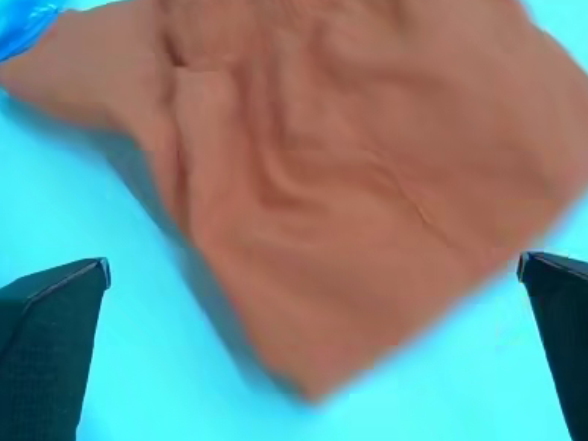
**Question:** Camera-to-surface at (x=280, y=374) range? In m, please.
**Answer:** 0.203 metres

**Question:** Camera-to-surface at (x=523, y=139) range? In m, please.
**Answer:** 0.234 metres

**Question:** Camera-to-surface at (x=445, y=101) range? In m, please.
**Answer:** 0.238 metres

